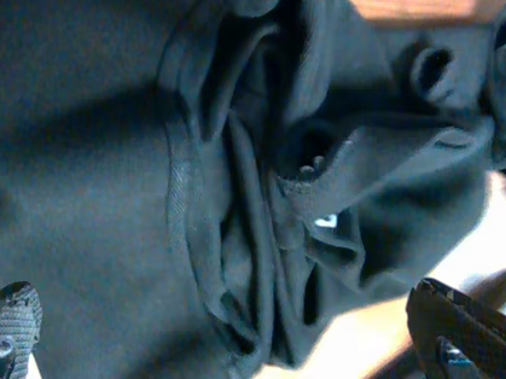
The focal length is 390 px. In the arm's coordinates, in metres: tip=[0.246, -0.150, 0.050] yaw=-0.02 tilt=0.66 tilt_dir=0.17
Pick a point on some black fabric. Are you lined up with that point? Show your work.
Black fabric: at (224, 149)
Spot straight below the gripper: (134, 223)
Gap right in the picture ≈ 0.038 m
Gap up in the picture ≈ 0.020 m
Picture right, in the arm's axes = (cos(yaw), sin(yaw)) = (cos(-0.02), sin(-0.02)) = (1.000, -0.020)
Picture up, in the arm's axes = (-sin(yaw), cos(yaw)) = (0.020, 1.000)
Move = gap right × picture right + gap up × picture up = 0.038 × (1.000, -0.020) + 0.020 × (0.020, 1.000) = (0.038, 0.019) m
Goal = tip + move = (0.246, -0.150) + (0.038, 0.019) = (0.284, -0.131) m
Distance to move = √(0.038² + 0.019²) = 0.042 m
Lined up (within 0.02 m)? 0.042 ≥ 0.02, so no
